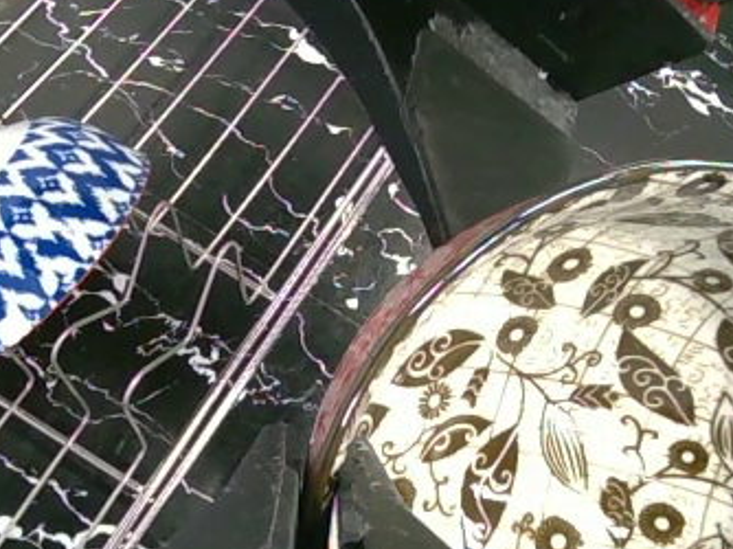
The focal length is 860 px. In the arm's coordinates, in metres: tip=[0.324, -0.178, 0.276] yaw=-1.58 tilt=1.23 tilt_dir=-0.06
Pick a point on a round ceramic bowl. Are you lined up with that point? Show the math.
Round ceramic bowl: pixel (14, 209)
Where the gripper would land if it went straight down: (325, 455)
Offset right in the picture ≈ -0.091 m
Offset up in the picture ≈ 0.113 m
Picture right, in the arm's axes = (cos(yaw), sin(yaw)) = (cos(-1.58), sin(-1.58)) = (-0.009, -1.000)
Picture up, in the arm's axes = (-sin(yaw), cos(yaw)) = (1.000, -0.009)
Move = offset right * picture right + offset up * picture up = -0.091 * (-0.009, -1.000) + 0.113 * (1.000, -0.009) = (0.114, 0.090) m
Target = tip + move = (0.324, -0.178) + (0.114, 0.090) = (0.438, -0.088) m
Distance to move = sqrt(0.114^2 + 0.090^2) = 0.145 m
Lined up (within 0.02 m)? 0.145 >= 0.02, so no
